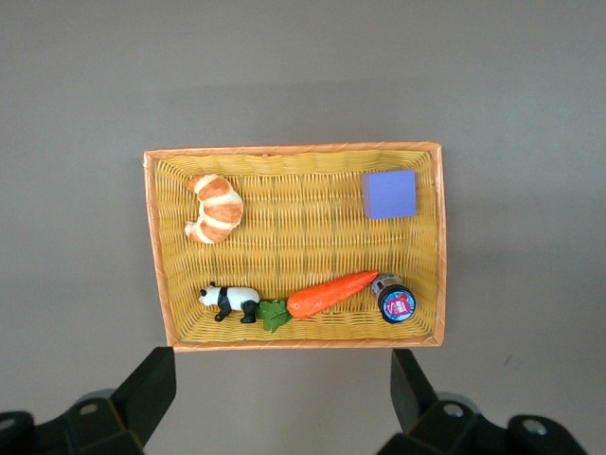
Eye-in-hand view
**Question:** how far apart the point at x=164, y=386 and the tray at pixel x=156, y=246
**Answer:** 0.388 m

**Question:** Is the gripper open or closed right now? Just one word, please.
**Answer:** Open

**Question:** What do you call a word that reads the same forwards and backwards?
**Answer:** A palindrome

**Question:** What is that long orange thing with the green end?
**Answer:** A carrot, probably a toy

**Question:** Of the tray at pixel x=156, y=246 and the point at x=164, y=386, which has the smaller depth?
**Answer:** the point at x=164, y=386

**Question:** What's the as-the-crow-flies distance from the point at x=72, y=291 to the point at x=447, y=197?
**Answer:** 0.601 m

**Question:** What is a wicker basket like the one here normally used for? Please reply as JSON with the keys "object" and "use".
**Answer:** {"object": "wicker basket", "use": "holding or carrying things"}

